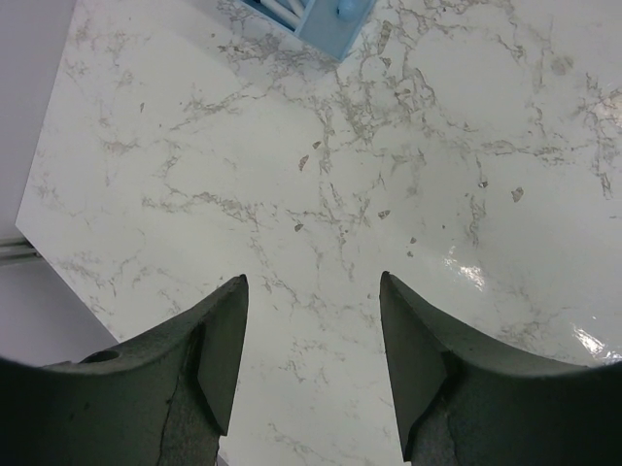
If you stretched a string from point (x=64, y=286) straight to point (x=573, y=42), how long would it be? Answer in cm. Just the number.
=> 70.3
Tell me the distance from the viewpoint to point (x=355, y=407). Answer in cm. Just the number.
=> 36.2
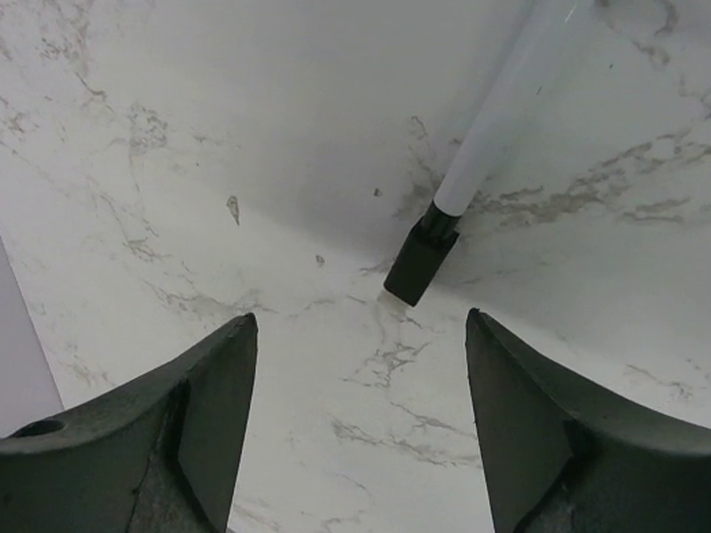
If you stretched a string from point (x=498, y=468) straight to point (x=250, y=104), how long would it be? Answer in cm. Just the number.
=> 12.4
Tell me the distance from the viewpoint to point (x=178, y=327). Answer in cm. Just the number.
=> 26.5
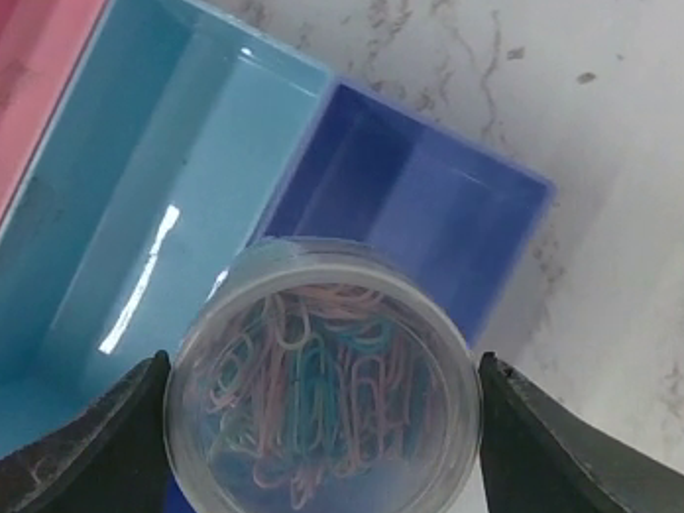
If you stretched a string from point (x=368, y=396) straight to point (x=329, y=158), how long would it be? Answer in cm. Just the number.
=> 16.2
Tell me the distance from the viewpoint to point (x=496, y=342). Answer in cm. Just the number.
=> 30.0
